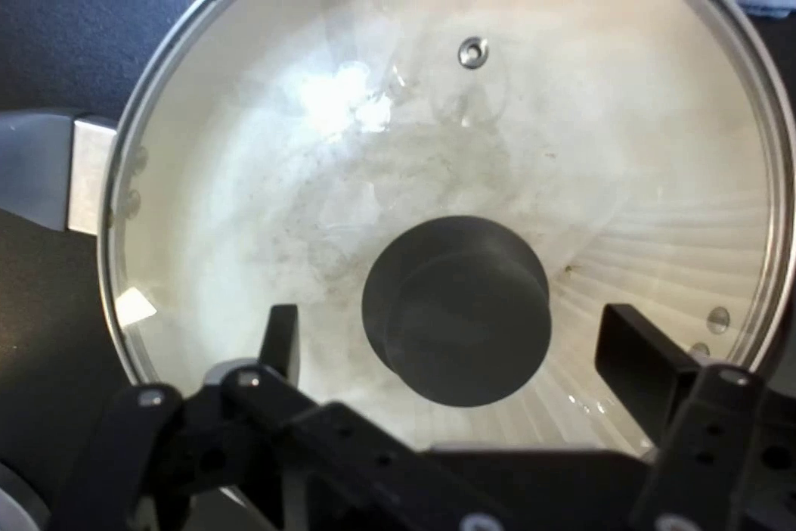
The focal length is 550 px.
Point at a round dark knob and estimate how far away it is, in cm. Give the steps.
Pixel: (456, 316)
Endpoints: (456, 216), (456, 405)
Apparent span = 405 - 216 = 189 px
True span ≈ 6.5 cm
Depth = focal length * true span / apparent span = 550 * 6.5 / 189 = 18.9 cm
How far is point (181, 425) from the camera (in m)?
0.108
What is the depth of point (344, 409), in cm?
9.7
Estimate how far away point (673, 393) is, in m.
0.126
